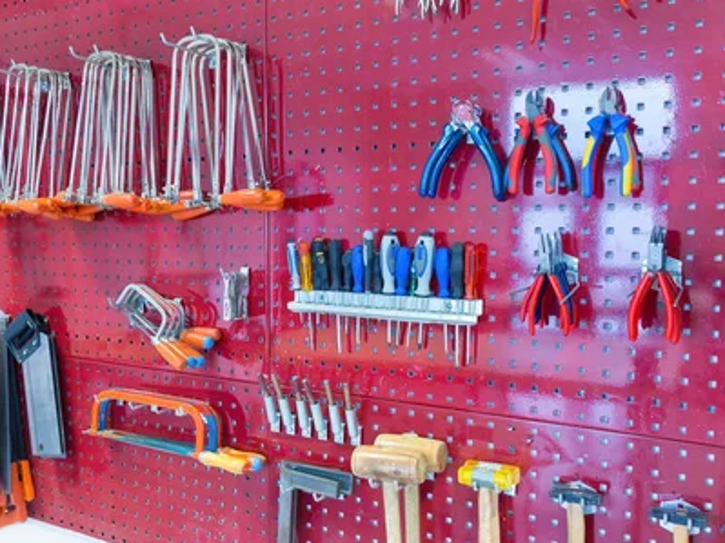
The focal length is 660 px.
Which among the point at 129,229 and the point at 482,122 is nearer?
the point at 482,122

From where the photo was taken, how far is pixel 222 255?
1619 millimetres

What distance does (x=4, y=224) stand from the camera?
1.99 metres

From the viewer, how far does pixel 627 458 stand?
4.10 ft

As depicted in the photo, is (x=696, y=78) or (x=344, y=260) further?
(x=344, y=260)

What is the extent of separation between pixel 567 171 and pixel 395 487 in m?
0.73

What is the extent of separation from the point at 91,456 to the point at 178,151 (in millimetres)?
957

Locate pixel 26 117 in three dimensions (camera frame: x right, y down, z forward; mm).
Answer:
(-992, -455, 1905)

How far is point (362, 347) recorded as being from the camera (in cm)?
148

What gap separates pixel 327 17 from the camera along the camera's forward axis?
147 centimetres

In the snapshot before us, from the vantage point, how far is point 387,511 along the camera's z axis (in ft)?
4.58

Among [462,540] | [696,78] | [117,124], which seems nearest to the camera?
[696,78]

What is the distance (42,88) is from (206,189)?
2.21ft

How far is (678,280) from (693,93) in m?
0.32

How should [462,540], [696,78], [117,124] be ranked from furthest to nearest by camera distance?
[117,124] → [462,540] → [696,78]

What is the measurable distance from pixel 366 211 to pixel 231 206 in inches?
13.2

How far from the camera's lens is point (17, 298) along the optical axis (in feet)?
6.51

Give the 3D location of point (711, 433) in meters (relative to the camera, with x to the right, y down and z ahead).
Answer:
(0.62, 0.29, 1.19)

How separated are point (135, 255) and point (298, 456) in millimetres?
699

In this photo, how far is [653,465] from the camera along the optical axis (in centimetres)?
123

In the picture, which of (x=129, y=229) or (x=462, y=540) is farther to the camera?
(x=129, y=229)

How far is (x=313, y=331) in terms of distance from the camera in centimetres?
152

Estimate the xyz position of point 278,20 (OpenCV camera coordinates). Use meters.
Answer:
(-0.19, -0.58, 1.52)
